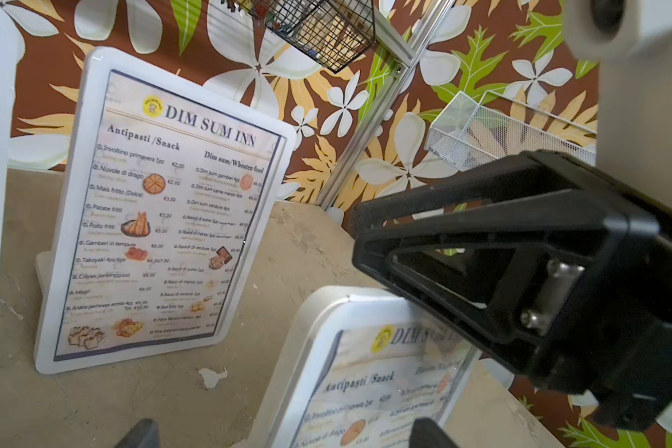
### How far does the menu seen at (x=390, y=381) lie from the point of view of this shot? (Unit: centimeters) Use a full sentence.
The menu seen at (x=390, y=381) sits 15.7 cm from the camera.

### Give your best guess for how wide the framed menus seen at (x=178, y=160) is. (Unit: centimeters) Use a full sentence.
The width of the framed menus seen at (x=178, y=160) is 16.2 cm.

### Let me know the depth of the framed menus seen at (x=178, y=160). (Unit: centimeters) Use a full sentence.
The framed menus seen at (x=178, y=160) is at a depth of 25.0 cm.

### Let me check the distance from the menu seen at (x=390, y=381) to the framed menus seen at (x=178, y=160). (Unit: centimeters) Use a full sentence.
The actual distance between the menu seen at (x=390, y=381) and the framed menus seen at (x=178, y=160) is close to 19.5 cm.

